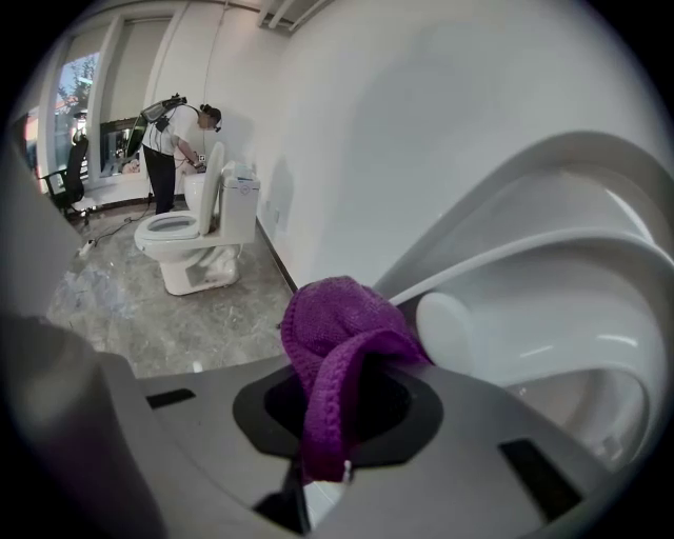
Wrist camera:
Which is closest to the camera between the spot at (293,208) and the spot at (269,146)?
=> the spot at (293,208)
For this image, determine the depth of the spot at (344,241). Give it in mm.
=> 700 millimeters
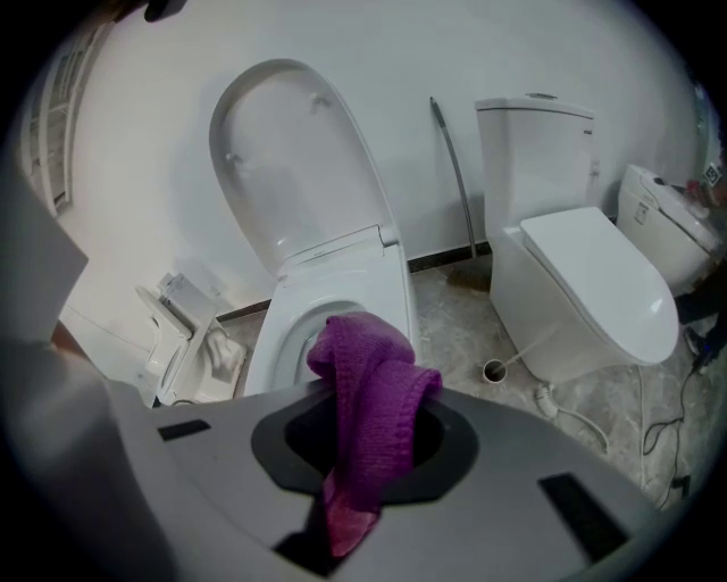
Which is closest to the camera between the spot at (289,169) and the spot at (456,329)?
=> the spot at (289,169)
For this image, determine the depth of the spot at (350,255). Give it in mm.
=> 455 millimeters
